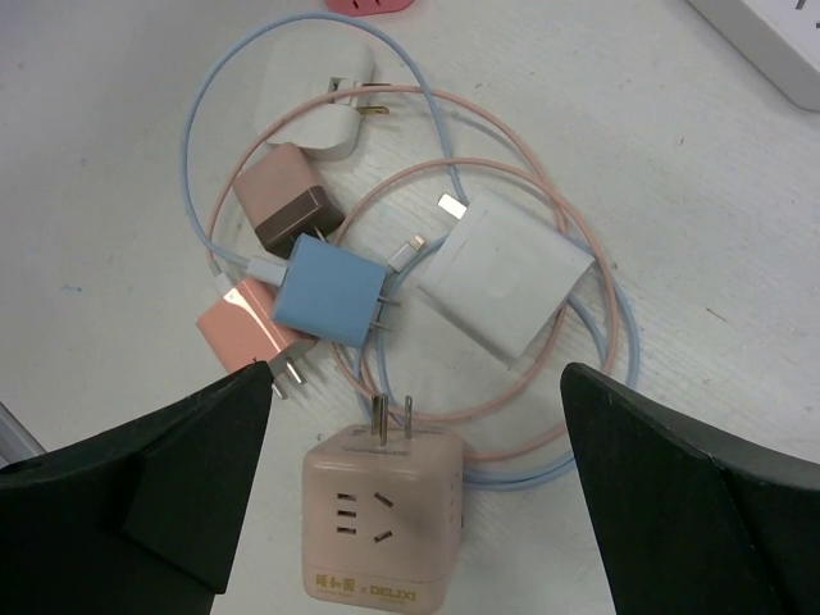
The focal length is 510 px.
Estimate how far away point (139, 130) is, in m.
0.303
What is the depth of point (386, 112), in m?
0.262
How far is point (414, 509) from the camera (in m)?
0.180
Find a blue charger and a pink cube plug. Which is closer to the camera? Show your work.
Blue charger: pixel (333, 288), depth ≈ 22.4 cm
Pink cube plug: pixel (378, 520), depth ≈ 18.2 cm
Comparison: 18.2 < 22.4
Answer: pink cube plug
